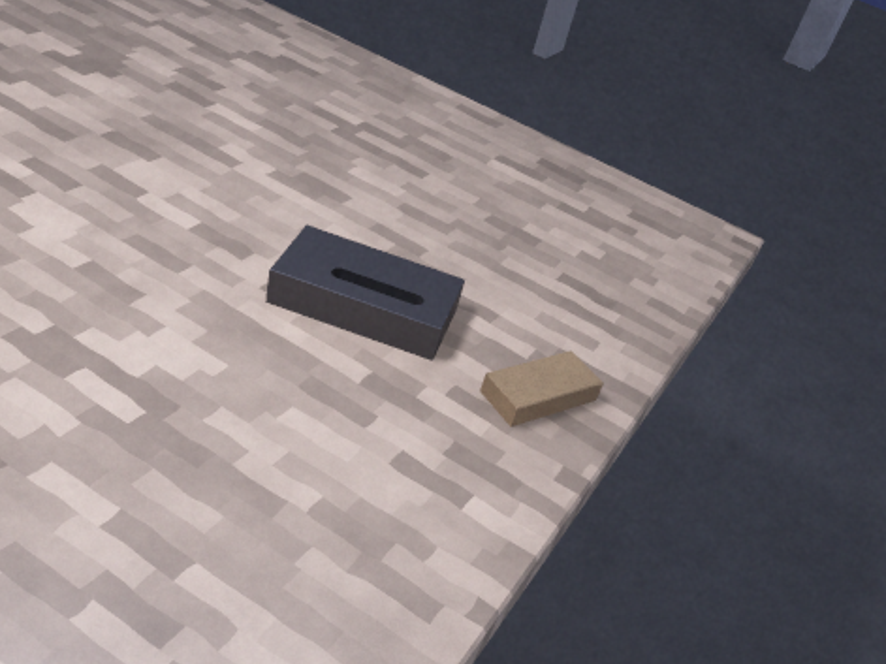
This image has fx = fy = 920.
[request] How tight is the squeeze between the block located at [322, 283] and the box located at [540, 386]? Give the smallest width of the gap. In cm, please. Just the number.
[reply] 3.6
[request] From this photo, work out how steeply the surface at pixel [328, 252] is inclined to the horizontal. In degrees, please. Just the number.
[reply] 0
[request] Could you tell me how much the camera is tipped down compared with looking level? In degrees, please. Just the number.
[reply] 37
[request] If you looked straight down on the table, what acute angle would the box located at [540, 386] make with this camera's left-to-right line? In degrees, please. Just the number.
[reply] 33
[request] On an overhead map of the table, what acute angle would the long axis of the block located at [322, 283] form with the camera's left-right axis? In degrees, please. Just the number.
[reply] 15
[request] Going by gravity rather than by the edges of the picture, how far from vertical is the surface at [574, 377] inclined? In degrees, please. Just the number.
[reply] 90
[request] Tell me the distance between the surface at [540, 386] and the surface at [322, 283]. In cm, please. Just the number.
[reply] 14.4
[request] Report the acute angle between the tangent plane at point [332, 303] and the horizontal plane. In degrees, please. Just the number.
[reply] 89
